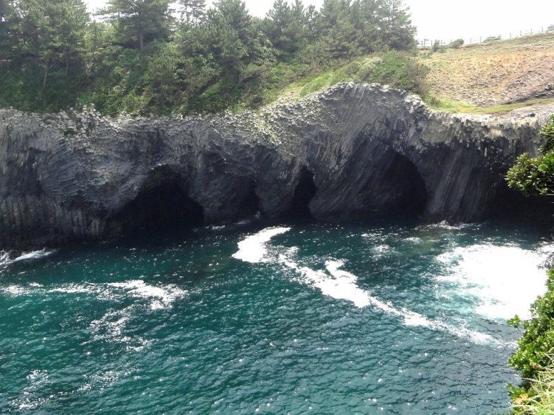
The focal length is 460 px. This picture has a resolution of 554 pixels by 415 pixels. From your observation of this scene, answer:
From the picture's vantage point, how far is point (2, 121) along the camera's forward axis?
4193cm

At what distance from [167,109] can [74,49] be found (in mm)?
11695

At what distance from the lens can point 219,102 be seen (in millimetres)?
46746

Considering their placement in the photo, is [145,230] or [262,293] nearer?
[262,293]

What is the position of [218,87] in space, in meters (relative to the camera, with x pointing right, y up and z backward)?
(-6.42, 12.97, -48.66)

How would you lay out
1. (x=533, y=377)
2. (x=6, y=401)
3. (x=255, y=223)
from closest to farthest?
1. (x=533, y=377)
2. (x=6, y=401)
3. (x=255, y=223)

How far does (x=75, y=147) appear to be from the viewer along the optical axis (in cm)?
4240

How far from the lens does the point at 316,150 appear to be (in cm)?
4525

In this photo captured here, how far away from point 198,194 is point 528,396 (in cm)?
3769

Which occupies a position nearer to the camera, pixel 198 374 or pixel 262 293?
pixel 198 374

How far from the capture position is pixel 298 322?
1044 inches

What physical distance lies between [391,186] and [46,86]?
121ft

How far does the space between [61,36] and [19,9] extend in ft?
24.4

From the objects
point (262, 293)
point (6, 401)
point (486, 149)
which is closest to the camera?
point (6, 401)

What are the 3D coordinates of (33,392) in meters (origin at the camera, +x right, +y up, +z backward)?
(-11.50, -8.71, -21.23)

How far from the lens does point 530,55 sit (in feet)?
164

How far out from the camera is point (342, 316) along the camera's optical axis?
88.1 ft

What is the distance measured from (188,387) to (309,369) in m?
5.66

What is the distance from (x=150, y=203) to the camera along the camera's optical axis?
4945 cm

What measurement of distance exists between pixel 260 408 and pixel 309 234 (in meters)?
23.8

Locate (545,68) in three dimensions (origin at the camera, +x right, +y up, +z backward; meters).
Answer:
(26.04, 13.67, -46.46)

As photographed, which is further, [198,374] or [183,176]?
[183,176]

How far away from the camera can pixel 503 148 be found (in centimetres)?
3992
